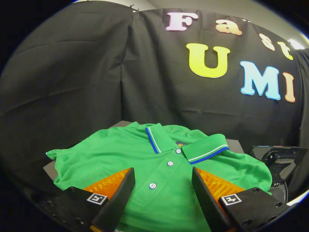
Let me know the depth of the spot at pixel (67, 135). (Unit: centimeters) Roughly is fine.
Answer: The spot at pixel (67, 135) sits about 51 centimeters away.
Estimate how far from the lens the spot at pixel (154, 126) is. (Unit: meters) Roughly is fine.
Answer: I'd say 0.29 meters.
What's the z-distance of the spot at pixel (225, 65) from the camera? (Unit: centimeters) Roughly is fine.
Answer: Roughly 66 centimeters.
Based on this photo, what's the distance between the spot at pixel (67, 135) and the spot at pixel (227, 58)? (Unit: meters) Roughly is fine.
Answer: 1.16 meters or so.
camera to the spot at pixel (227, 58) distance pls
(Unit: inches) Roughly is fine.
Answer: It's roughly 25 inches from the lens.
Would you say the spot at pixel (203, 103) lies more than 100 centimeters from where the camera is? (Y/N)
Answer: N
